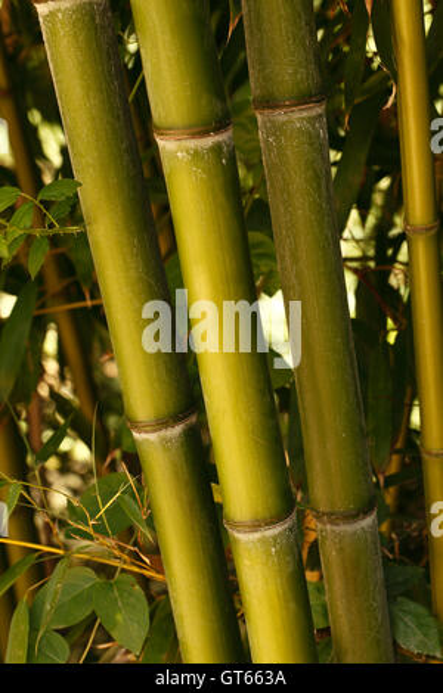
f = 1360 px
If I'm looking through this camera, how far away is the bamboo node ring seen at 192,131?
approximately 44.9 inches
